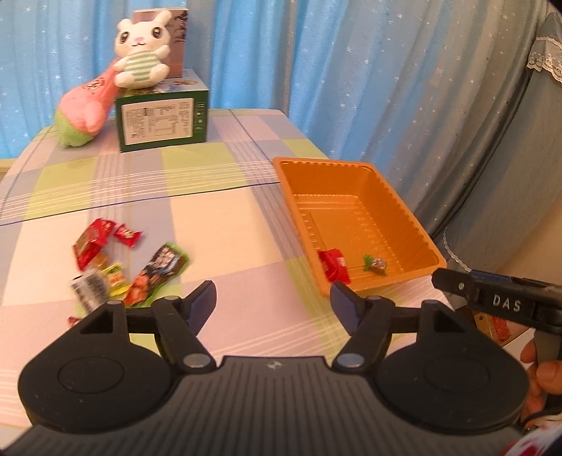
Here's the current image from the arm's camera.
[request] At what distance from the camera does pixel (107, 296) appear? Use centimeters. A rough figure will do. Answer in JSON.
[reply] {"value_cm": 26}
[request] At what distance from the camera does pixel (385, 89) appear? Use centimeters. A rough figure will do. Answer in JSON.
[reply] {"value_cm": 84}
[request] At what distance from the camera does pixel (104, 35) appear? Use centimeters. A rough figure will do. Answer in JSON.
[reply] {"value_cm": 57}
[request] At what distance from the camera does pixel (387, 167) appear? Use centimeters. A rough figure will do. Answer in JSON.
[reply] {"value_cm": 110}
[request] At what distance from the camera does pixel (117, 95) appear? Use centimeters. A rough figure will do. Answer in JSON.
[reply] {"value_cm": 42}
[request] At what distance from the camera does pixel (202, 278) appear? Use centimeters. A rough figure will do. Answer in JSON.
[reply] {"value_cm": 33}
